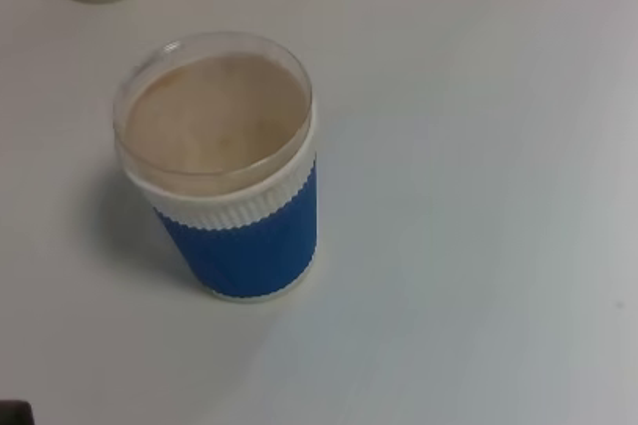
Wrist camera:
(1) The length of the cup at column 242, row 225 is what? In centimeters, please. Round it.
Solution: 10 centimeters
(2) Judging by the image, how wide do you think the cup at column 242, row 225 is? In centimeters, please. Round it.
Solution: 7 centimeters
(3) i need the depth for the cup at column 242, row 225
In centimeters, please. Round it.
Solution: 34 centimeters
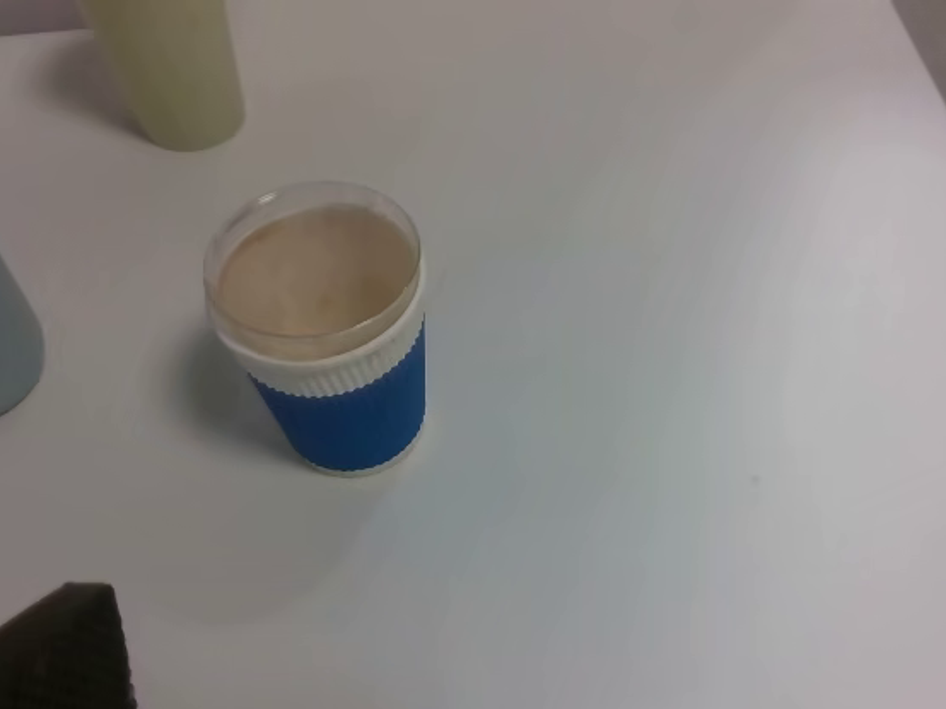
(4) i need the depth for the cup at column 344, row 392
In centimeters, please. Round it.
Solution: 34 centimeters
